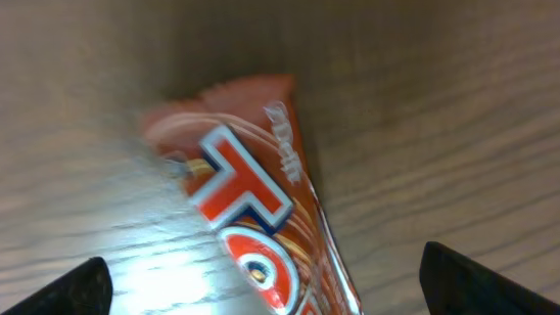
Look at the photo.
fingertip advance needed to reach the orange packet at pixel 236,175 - 2.0 cm
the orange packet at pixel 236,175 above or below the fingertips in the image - above
